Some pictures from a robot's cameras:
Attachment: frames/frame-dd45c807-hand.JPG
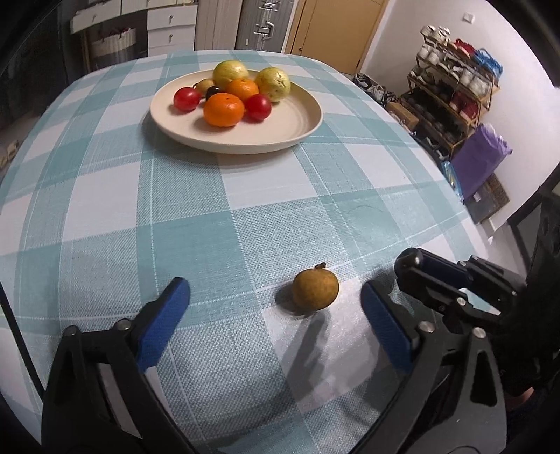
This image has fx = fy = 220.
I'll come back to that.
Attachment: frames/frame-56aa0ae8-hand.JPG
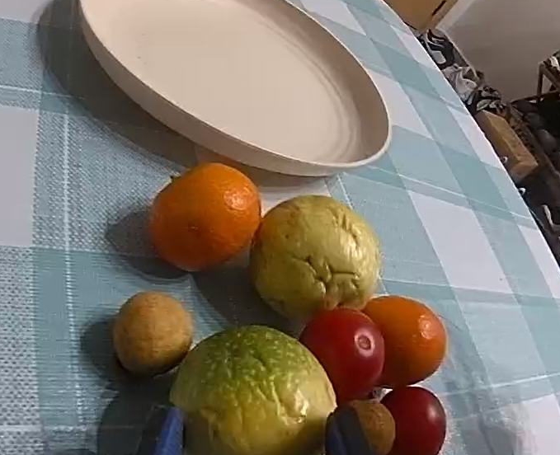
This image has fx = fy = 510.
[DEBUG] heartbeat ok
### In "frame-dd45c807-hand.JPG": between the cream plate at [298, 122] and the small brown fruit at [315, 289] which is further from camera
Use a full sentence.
Looking at the cream plate at [298, 122] and the small brown fruit at [315, 289], the one further back is the cream plate.

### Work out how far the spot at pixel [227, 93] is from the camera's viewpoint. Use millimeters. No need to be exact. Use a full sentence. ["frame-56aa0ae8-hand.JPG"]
The camera depth at the spot at pixel [227, 93] is 282 millimeters.

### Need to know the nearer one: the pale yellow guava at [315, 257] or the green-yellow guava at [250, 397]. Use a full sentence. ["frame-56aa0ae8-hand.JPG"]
In the depth comparison of the pale yellow guava at [315, 257] and the green-yellow guava at [250, 397], the closer one is the green-yellow guava.

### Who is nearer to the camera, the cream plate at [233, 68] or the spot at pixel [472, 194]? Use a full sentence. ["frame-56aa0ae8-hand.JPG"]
The nearer to the camera, of the cream plate at [233, 68] and the spot at pixel [472, 194], is the cream plate at [233, 68].

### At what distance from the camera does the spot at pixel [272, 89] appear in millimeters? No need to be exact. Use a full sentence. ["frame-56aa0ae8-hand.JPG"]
The distance from the camera to the spot at pixel [272, 89] is 311 millimeters.

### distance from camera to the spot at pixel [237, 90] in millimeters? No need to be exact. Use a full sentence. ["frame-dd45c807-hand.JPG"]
The spot at pixel [237, 90] appears at a camera distance of 217 millimeters.

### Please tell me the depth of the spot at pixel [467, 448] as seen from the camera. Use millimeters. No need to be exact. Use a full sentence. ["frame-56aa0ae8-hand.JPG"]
The picture puts the spot at pixel [467, 448] at a depth of 219 millimeters.

